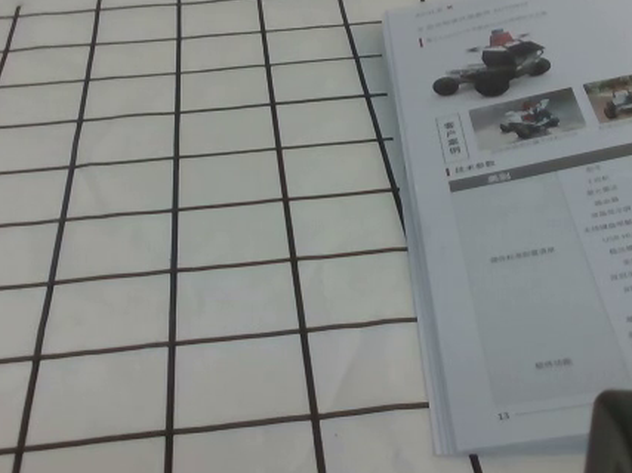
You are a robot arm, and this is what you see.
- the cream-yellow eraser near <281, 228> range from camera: not in frame
- viewer distance to the book near <579, 188>: 14.3 inches
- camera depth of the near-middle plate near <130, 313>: not in this picture
- sensor-to-point <104, 120> distance: 17.7 inches
